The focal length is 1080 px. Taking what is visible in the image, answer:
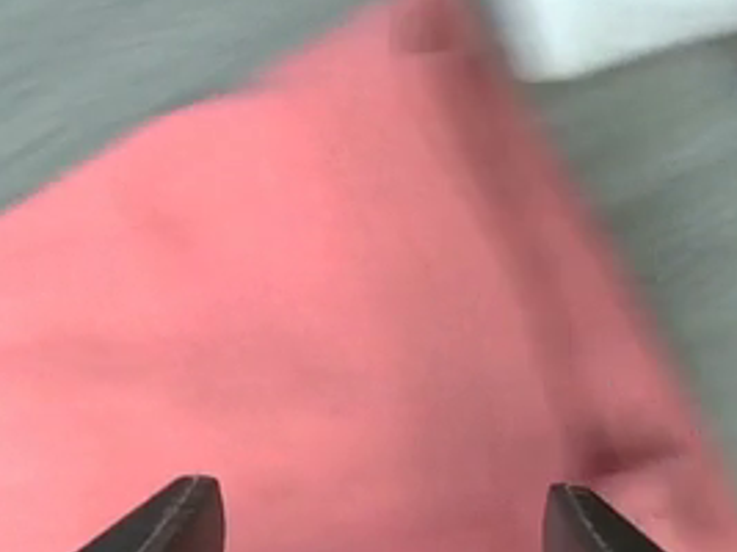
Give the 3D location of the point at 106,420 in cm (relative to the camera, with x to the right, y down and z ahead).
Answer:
(-6.1, 3.4, 25.2)

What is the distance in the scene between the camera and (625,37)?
0.585 ft

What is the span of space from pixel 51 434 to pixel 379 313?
0.292 ft

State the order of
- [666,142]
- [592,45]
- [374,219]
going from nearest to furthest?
1. [592,45]
2. [666,142]
3. [374,219]

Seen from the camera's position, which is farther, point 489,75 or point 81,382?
point 81,382

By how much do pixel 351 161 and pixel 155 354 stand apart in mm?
64

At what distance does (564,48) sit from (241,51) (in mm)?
81

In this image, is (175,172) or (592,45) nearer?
(592,45)

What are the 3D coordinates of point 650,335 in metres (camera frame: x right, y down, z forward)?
(0.054, 0.012, 0.208)

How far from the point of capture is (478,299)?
21.9cm

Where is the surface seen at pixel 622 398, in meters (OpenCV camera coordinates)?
(0.050, 0.024, 0.210)

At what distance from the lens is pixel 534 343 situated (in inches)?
8.49

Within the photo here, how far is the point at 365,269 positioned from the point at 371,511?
0.170ft

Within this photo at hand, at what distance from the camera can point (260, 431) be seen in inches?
9.37

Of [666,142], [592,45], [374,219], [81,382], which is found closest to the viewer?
[592,45]

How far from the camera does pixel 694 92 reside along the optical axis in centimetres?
20.4

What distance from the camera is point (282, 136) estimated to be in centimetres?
23.4

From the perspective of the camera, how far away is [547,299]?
21.4 centimetres

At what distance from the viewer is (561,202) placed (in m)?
0.213

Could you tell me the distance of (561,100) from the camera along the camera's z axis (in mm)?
213

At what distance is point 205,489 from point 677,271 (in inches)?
4.25
